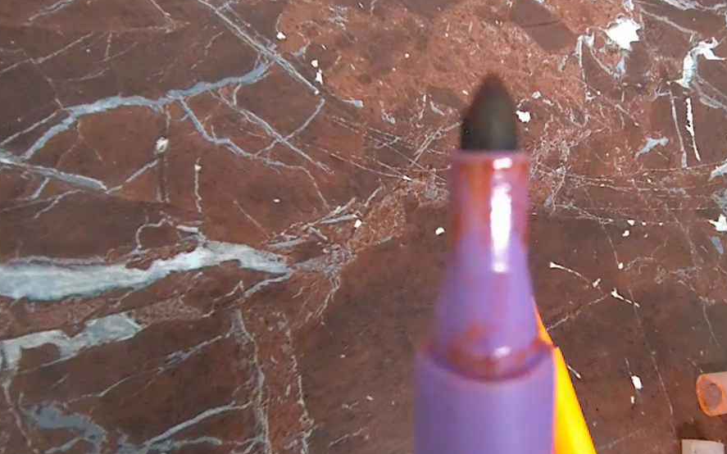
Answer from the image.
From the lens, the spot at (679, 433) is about 19.9 cm away.
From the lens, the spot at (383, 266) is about 20.2 cm away.
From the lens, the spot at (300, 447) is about 18.2 cm away.
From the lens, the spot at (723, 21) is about 26.8 cm away.
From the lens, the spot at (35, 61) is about 20.7 cm away.
